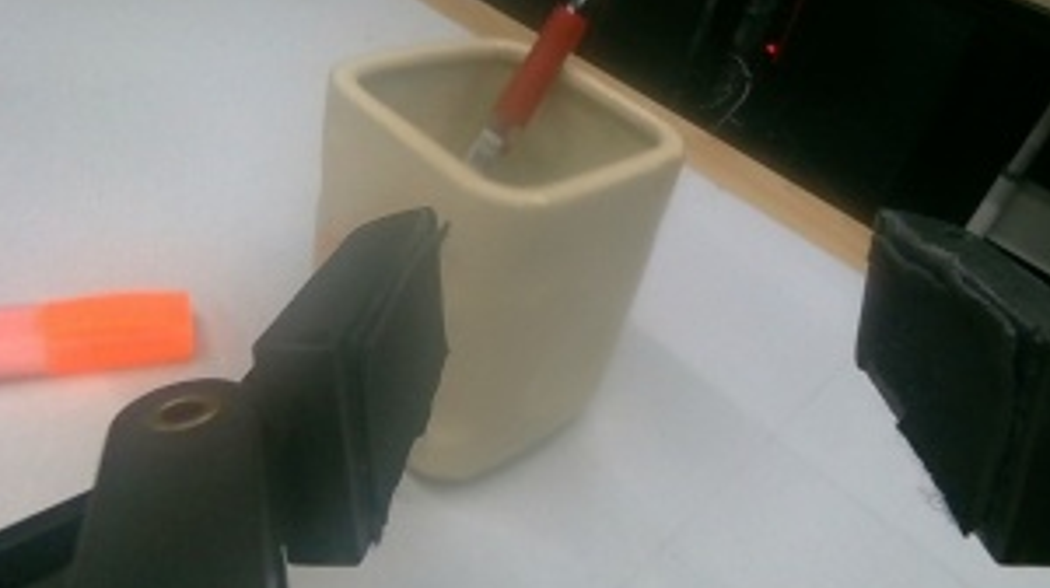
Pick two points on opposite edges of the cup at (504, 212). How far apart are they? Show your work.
True size ≈ 12.4 cm
Endpoints: (431, 46), (589, 402)
Size in pixels = √((589 - 431)² + (402 - 46)²) = 389 px
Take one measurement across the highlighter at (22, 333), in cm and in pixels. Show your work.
True size ≈ 2.2 cm
Endpoints: (20, 306), (27, 376)
Size in pixels = √((27 - 20)² + (376 - 306)²) = 70 px
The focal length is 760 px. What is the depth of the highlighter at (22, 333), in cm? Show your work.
Depth = focal length × true size / size in pixels = 760 × 2.2 / 70 = 23.9 cm
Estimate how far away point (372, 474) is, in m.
0.07
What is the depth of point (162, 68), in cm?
39.0
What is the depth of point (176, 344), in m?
0.24
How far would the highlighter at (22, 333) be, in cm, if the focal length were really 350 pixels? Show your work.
Depth = focal length × true size / size in pixels = 350 × 2.2 / 70 = 11.0 cm
